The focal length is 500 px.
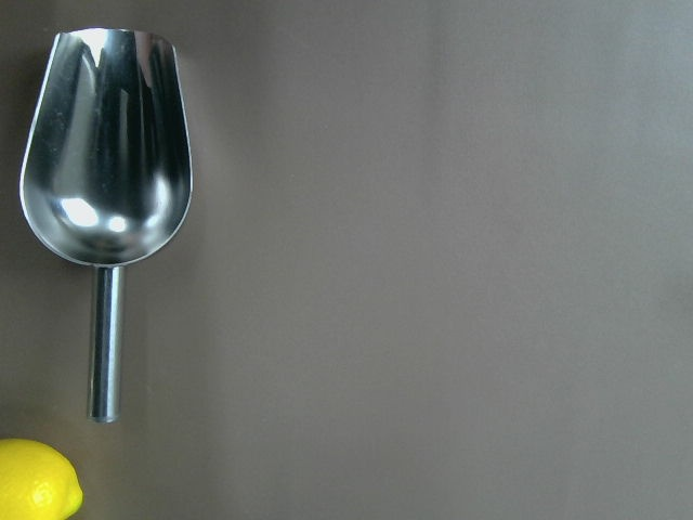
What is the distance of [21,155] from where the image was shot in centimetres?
32.5

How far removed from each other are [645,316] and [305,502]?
30.1 cm

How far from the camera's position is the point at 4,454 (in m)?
0.328

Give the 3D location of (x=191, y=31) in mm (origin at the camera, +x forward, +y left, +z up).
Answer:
(323, 101, 146)

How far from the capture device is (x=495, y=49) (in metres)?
0.343

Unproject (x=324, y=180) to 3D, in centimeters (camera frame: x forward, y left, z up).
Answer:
(34.8, 1.6, 5.4)

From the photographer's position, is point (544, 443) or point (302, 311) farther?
point (544, 443)

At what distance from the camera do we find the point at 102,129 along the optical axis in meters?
0.308

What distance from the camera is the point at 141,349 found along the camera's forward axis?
0.355 meters

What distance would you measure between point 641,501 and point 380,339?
270mm

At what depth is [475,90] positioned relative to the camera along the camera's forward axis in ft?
1.138

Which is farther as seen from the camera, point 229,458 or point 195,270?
point 229,458

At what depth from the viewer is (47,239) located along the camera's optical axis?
0.298m

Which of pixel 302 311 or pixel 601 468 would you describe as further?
pixel 601 468

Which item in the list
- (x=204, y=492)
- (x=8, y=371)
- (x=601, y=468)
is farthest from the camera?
(x=601, y=468)

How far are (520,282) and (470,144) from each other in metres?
0.109

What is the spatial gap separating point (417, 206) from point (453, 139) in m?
0.053

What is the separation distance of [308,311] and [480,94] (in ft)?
0.639

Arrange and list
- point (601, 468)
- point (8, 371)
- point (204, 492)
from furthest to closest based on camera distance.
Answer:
point (601, 468)
point (204, 492)
point (8, 371)

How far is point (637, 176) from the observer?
0.369 m

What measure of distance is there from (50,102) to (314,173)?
0.548 ft

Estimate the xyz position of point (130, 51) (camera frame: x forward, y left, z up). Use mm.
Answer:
(311, 135, 129)

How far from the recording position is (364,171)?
34.9 centimetres
